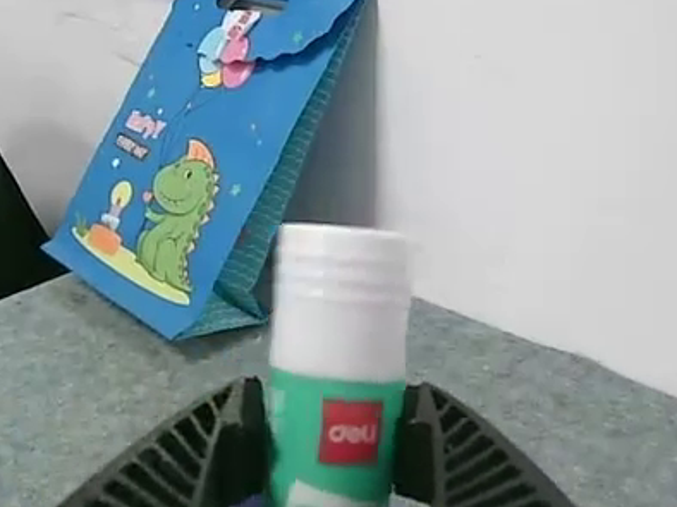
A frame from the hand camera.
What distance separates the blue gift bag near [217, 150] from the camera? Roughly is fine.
around 53 centimeters
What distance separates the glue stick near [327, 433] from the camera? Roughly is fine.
around 12 centimeters
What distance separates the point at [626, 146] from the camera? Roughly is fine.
around 41 centimeters
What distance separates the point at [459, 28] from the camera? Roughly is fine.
around 46 centimeters
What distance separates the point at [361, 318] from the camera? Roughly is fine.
around 12 centimeters
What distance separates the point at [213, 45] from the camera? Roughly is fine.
around 56 centimeters
